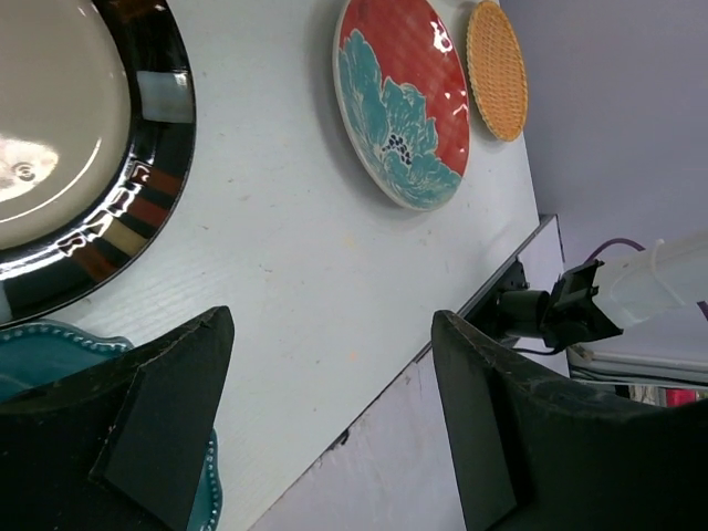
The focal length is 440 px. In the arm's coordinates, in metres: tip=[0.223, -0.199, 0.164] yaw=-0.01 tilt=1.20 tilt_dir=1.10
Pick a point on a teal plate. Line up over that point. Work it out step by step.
Teal plate: at (42, 351)
Where the gripper would land: (143, 316)
Offset right in the image ≈ -0.053 m
Offset up in the image ≈ -0.017 m
Image right, in the arm's axes = (cos(yaw), sin(yaw)) = (cos(-0.01), sin(-0.01)) = (1.000, -0.010)
Image up, in the arm's axes = (-sin(yaw), cos(yaw)) = (0.010, 1.000)
Move = offset right × image right + offset up × image up = -0.053 × (1.000, -0.010) + (-0.017) × (0.010, 1.000) = (-0.053, -0.016) m
New position = tip + move = (0.223, -0.199) + (-0.053, -0.016) = (0.170, -0.215) m
Distance to move = √((-0.053)² + (-0.016)²) = 0.055 m
Lined up already (within 0.02 m)? 0.055 ≥ 0.02, so no
